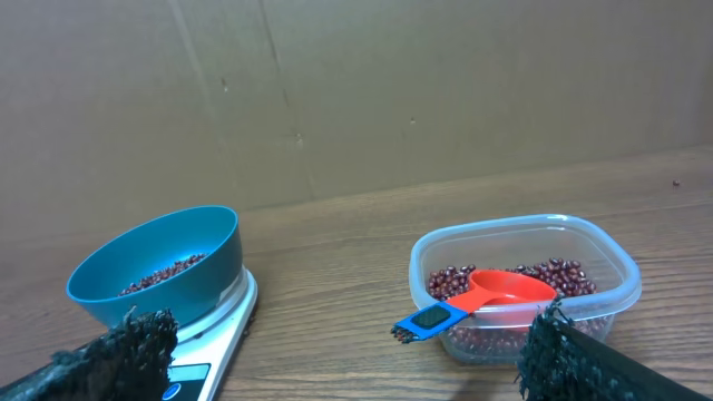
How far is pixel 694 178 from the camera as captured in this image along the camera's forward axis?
1.524 ft

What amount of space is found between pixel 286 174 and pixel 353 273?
277 mm

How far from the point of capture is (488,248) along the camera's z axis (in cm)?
34.2

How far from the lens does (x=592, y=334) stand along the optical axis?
0.809 feet

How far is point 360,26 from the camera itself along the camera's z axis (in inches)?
20.85

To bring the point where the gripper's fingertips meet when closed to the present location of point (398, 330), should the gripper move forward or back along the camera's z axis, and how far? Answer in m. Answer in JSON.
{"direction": "forward", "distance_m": 0.124}

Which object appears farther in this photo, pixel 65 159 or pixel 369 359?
pixel 65 159

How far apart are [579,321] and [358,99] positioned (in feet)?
1.45

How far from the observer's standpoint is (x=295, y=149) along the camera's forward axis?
626 millimetres

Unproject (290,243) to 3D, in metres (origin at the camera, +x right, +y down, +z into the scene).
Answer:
(-0.093, 0.065, 0.534)

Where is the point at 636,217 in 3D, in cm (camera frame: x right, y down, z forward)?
(33.1, 2.2, 41.8)

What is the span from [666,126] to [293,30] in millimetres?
581

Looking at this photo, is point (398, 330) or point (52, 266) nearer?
point (398, 330)

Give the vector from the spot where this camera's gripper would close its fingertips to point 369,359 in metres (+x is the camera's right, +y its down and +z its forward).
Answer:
(0.014, 0.106, 0.222)

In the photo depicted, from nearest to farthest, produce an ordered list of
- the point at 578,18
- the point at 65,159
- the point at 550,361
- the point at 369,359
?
the point at 550,361 < the point at 369,359 < the point at 578,18 < the point at 65,159

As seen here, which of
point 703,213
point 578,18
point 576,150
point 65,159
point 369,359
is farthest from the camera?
point 65,159

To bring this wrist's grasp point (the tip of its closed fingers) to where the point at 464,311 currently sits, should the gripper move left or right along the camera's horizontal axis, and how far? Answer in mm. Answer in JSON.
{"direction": "right", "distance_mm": 74}

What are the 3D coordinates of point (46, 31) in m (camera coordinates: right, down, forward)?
(-0.505, -0.275, 0.590)

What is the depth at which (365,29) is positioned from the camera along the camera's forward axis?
1.742 ft

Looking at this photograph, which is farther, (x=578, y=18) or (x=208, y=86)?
(x=208, y=86)

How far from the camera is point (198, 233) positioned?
1.461 feet

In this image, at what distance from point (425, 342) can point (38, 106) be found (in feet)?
2.54

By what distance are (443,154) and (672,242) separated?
314mm

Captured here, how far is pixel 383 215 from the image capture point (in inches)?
21.79

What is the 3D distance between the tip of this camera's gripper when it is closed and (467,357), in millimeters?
224

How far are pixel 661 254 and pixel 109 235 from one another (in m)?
0.87

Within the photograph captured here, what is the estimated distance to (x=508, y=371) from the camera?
0.914ft
